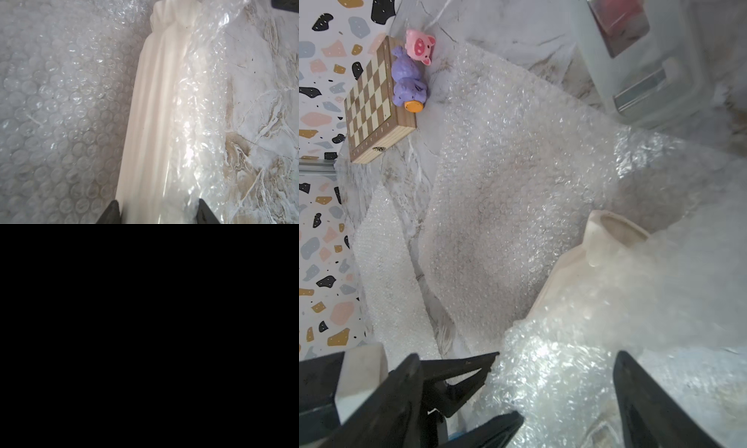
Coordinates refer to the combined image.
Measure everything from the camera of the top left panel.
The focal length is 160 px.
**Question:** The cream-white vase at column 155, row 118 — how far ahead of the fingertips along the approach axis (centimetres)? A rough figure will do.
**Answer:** About 2 centimetres along the axis.

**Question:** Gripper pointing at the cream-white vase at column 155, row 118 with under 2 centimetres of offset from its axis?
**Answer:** No

